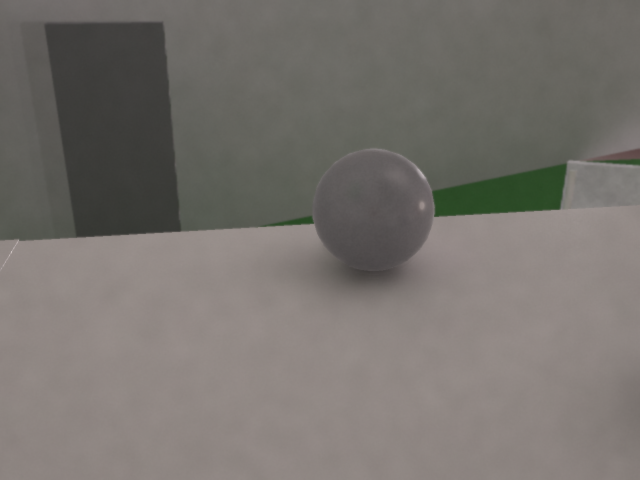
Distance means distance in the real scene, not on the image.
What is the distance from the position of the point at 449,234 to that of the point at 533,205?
14.432 feet

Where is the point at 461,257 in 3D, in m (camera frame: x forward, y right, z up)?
(0.255, 0.053, -0.007)

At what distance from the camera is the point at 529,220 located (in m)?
0.29

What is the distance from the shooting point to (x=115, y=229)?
10.254 feet

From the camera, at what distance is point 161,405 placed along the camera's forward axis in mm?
172

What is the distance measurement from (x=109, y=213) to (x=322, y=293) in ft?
9.92

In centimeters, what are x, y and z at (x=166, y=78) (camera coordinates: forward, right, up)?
(289.1, -65.3, 68.7)

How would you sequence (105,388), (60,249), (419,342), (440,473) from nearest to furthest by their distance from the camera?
1. (440,473)
2. (105,388)
3. (419,342)
4. (60,249)

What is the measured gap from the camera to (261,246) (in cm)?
26.3

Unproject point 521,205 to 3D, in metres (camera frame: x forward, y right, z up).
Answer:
(4.455, 1.322, 0.226)

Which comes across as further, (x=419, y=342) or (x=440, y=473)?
(x=419, y=342)

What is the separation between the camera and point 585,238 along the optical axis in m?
0.27

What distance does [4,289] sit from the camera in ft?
0.75

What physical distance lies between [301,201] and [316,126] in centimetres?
47.0

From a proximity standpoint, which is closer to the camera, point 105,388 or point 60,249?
point 105,388

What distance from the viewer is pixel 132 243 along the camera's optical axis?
0.27 m

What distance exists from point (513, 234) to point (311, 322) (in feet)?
0.35

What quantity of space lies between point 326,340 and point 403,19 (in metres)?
4.17

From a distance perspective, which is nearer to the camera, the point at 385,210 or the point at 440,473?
the point at 440,473

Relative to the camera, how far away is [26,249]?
26.0 centimetres

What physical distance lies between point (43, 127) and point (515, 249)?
3.39m

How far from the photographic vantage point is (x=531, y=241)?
0.27 metres

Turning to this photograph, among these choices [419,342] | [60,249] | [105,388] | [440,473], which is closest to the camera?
[440,473]
